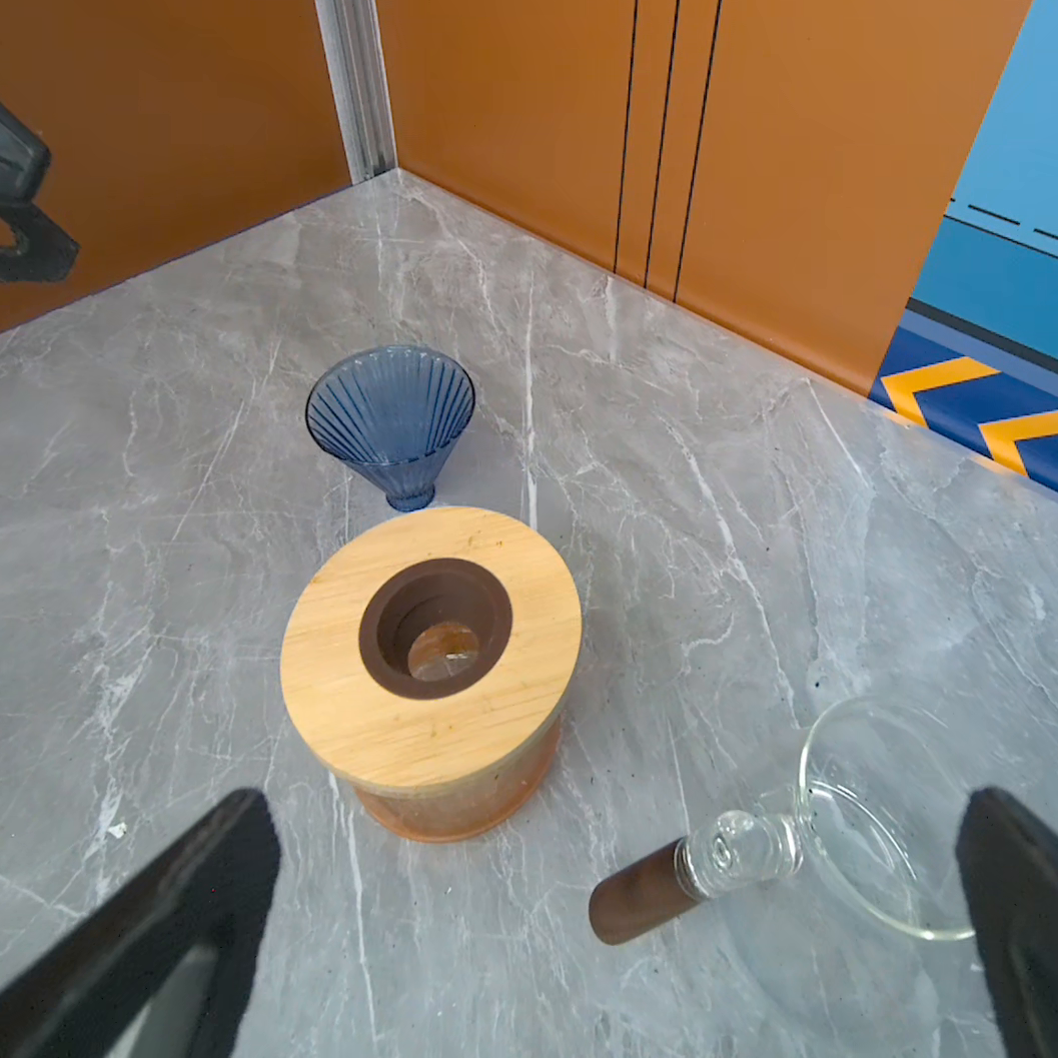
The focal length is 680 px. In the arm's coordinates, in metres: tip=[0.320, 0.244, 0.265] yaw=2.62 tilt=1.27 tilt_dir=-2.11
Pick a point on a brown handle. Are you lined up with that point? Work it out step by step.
Brown handle: pixel (647, 891)
Where the gripper would land, going straight down: (575, 1056)
Gap right in the picture: about 0.022 m
Gap up in the picture: about 0.037 m
Picture right, in the arm's axes = (cos(yaw), sin(yaw)) = (cos(2.62), sin(2.62)) = (-0.867, 0.498)
Picture up, in the arm's axes = (-sin(yaw), cos(yaw)) = (-0.498, -0.867)
Move = gap right * picture right + gap up * picture up = 0.022 * (-0.867, 0.498) + 0.037 * (-0.498, -0.867) = (-0.037, -0.021) m
Goal = tip + move = (0.320, 0.244) + (-0.037, -0.021) = (0.283, 0.223) m
Distance to move = sqrt((-0.037)^2 + (-0.021)^2) = 0.043 m
Lined up (within 0.02 m)? 0.043 >= 0.02, so no
